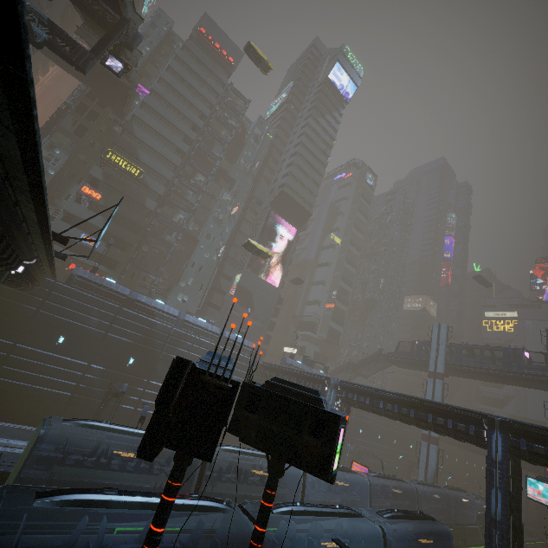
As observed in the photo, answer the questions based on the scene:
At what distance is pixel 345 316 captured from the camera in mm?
76727

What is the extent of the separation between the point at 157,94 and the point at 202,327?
38026mm

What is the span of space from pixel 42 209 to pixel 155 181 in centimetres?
3730

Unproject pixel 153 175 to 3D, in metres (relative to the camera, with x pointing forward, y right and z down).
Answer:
(42.54, -18.55, -15.22)

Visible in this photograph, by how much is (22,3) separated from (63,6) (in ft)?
216

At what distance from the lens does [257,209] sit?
59108 mm

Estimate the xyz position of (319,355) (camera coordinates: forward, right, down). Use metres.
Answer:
(72.89, 11.79, 21.33)

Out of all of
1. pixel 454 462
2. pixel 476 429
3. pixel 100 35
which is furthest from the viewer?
pixel 454 462

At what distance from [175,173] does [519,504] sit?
178 ft

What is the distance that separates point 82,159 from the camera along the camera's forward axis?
39.5 metres

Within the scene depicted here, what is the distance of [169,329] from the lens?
104 feet

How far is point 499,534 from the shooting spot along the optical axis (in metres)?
15.7

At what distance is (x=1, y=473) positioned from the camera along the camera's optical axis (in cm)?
1537

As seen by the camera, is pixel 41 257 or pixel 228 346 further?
pixel 228 346

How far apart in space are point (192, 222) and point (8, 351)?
1203 inches

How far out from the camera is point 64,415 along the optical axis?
83.8ft

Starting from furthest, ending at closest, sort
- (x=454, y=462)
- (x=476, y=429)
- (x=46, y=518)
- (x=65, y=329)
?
(x=454, y=462), (x=65, y=329), (x=476, y=429), (x=46, y=518)

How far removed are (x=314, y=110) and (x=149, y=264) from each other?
51939 mm

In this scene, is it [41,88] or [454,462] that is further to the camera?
[454,462]

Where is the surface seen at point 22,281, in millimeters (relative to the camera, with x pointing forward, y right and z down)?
(18049, -16447, 498)

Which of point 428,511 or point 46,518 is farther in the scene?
point 428,511

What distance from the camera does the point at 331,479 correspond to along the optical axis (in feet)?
21.0

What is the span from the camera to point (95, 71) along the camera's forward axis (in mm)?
35474
